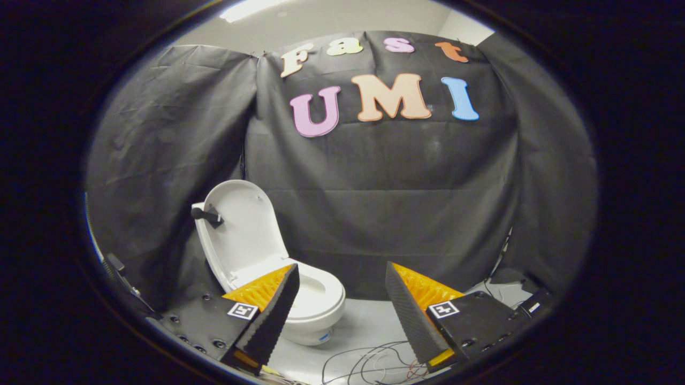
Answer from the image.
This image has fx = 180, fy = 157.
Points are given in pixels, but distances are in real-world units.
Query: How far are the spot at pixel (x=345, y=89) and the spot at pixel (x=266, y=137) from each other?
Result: 55.0 cm
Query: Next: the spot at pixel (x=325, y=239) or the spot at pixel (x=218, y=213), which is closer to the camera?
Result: the spot at pixel (x=218, y=213)
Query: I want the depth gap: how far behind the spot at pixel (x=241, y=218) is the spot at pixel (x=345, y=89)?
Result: 9.4 cm
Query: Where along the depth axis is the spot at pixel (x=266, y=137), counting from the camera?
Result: 90.0 cm
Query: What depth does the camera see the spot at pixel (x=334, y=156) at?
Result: 81.9 cm
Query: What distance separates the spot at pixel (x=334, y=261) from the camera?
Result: 91.4 cm
